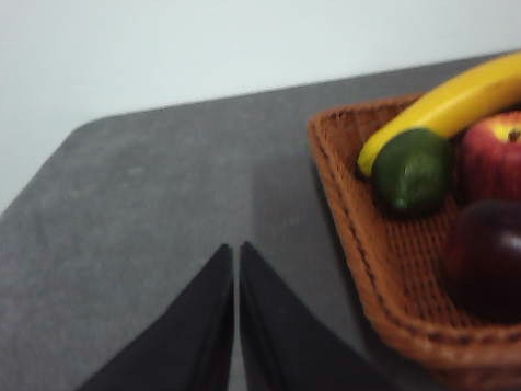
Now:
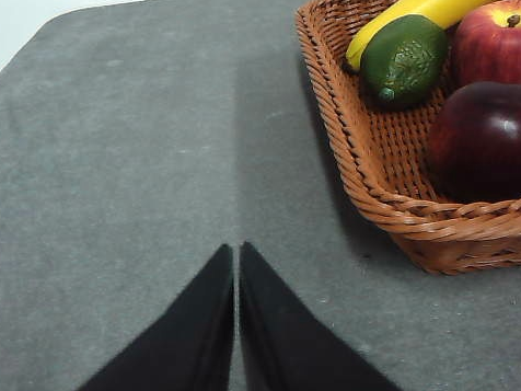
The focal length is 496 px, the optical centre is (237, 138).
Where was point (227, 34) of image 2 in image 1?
[243, 139]
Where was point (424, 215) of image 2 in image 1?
[442, 340]
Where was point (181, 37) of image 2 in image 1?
[199, 143]
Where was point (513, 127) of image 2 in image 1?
out of view
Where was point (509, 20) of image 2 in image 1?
[510, 135]
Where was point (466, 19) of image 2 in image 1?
[470, 133]
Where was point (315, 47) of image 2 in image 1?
[327, 159]
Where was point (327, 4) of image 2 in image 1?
[337, 116]
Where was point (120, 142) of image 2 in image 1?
[143, 254]
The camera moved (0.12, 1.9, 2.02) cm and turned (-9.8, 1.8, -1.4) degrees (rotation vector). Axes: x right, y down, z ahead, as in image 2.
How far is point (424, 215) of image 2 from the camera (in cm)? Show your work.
In image 1: (442, 340)
Lens distortion: small
With the camera's turn undone = (442, 340) rotated by (9.8, -1.8, 1.4) degrees = (410, 249)
Shift in y = 249 - 215 = 34 px
Pixels from centre = 249 - 138 = 111 px
Depth = (focal length * move down - pixels from centre * move ahead) / shift = (496 * 1.9 - 111 * 2.02) / 34 = (942.4 - 224.22) / 34 = 718.18 / 34 = 21.1 cm
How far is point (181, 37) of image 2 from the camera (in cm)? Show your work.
In image 1: (199, 143)
Lens distortion: small
With the camera's turn undone = (199, 143) rotated by (9.8, -1.8, 1.4) degrees = (184, 56)
Shift in y = 56 - 37 = 19 px
Pixels from centre = 56 - 138 = -82 px
Depth = (focal length * move down - pixels from centre * move ahead) / shift = (496 * 1.9 - (-82) * 2.02) / 19 = (942.4 - (-165.64)) / 19 = 1108.04 / 19 = 58.3 cm
